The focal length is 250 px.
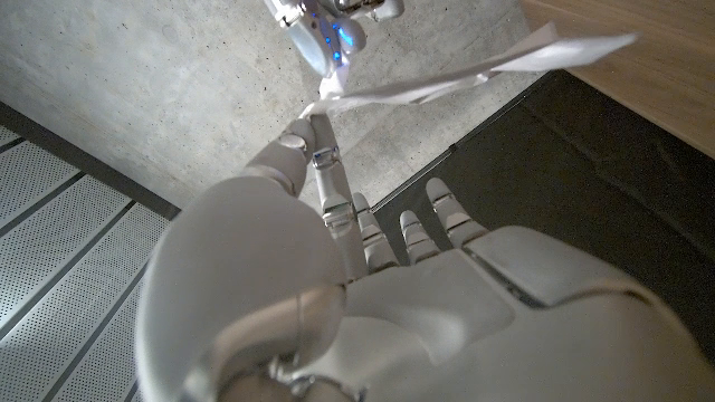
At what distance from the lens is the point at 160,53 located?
80.8cm

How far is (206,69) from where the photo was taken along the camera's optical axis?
0.830m

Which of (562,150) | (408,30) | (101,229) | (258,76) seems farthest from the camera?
(101,229)

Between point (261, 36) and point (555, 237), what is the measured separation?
89.2cm

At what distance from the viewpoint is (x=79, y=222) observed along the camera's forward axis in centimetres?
95.6

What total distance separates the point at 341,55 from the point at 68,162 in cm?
145.0

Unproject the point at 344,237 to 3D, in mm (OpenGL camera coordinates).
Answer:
(-4, -13, -118)

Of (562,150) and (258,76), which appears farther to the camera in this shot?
(258,76)

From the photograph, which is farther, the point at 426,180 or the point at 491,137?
the point at 426,180

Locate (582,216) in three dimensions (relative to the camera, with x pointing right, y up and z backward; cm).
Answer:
(41.4, -1.4, -44.7)

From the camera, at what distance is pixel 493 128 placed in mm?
762

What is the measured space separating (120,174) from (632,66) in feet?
5.467

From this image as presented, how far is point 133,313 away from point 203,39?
0.948 metres

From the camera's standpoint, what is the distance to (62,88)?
2.972 feet

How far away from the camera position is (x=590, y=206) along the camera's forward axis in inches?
17.58

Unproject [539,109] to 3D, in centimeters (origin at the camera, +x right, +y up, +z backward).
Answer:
(50.0, 24.0, -66.6)

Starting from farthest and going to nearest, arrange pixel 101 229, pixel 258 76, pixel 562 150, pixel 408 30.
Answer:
pixel 101 229, pixel 258 76, pixel 408 30, pixel 562 150

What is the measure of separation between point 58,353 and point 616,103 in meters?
1.622

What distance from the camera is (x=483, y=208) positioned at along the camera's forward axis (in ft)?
2.038

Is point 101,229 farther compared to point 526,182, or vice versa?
point 101,229

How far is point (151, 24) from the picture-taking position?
2.496 ft

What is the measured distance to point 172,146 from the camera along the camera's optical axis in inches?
40.31

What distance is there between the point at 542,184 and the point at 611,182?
108mm
